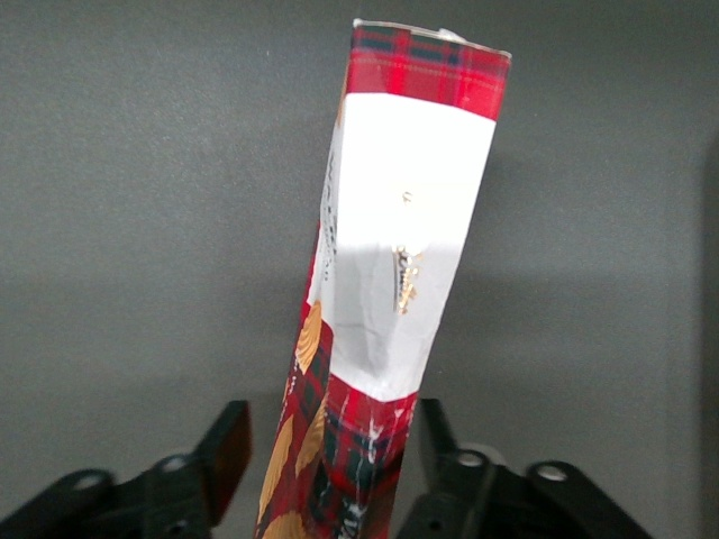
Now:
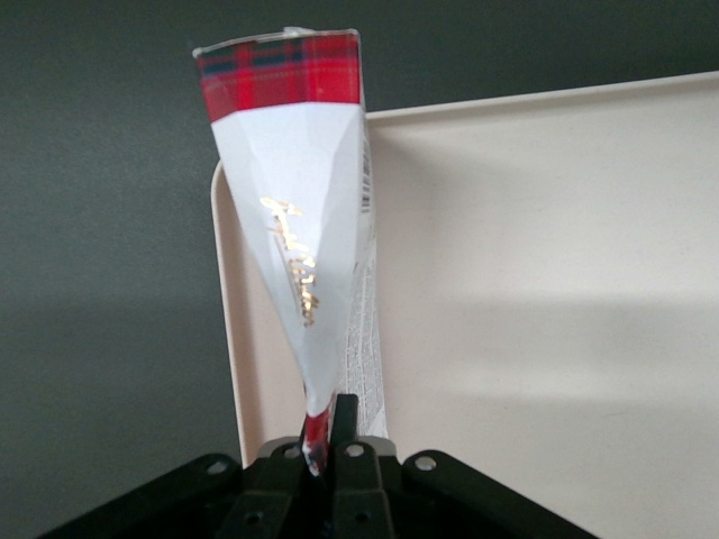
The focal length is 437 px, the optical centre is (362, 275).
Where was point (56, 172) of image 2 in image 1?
[537, 132]
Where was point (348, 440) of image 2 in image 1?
on the gripper
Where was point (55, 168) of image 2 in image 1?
[536, 128]
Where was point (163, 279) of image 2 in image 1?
[642, 253]
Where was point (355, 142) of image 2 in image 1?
moved
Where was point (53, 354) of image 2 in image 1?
[514, 336]
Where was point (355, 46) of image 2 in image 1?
moved
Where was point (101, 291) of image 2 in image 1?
[574, 266]
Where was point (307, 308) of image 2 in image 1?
moved
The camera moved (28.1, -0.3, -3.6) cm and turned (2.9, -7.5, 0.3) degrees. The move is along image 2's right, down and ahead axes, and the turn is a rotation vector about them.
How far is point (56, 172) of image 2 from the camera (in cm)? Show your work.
Match in image 1: (537, 132)
Lens distortion: small
Corrected for the turn = (537, 132) rotated by (-2.9, 7.5, -0.3) degrees = (603, 147)
Disparity in x = 603 - 56 = 547 px
Pixels from centre = 603 - 362 = 241 px
Depth = (focal length × move right - pixels from centre × move ahead) / disparity = (437 × 28.1 - 241 × (-3.6)) / 547 = (12279.7 - (-867.6)) / 547 = 13147.3 / 547 = 24.0 cm
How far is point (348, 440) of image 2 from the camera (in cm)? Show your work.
Match in image 1: it moves with the camera, so can't triangulate
Depth by eye ≈ 12.4 cm
